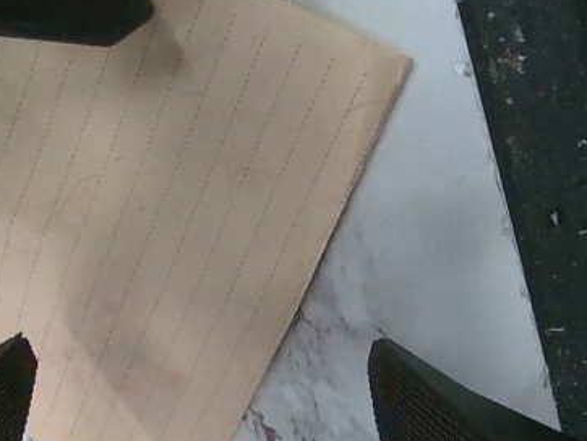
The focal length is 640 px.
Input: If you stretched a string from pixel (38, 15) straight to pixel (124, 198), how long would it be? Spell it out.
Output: sixty-seven millimetres
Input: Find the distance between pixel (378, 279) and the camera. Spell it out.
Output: one hundred sixty millimetres
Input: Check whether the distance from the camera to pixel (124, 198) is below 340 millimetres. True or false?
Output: true
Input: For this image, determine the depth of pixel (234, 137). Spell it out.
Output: one hundred sixty-one millimetres
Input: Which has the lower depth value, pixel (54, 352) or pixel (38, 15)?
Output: pixel (38, 15)
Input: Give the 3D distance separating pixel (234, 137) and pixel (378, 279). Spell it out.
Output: fifty-one millimetres
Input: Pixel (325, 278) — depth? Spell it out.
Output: one hundred sixty-three millimetres
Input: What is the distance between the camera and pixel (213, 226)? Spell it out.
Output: one hundred sixty-seven millimetres
